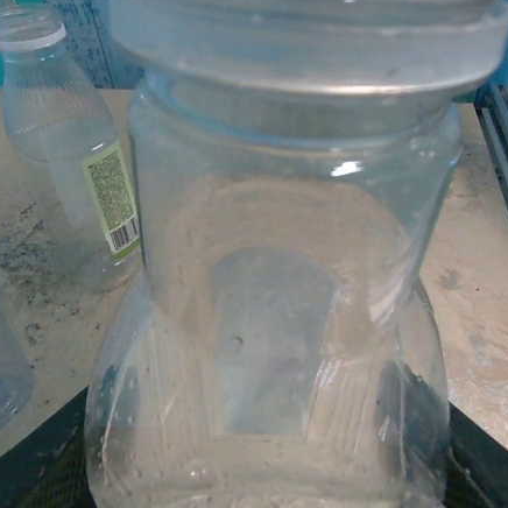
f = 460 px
The green-yellow label appears at a camera distance of 30.1 centimeters.
In camera coordinates, the labelled bottle located at (61, 132) has a depth of 27.5 centimeters.
Lengthwise, the labelled bottle located at (61, 132) comes in at around 19.8 centimeters.
For the labelled bottle located at (61, 132), the width is 5.9 centimeters.
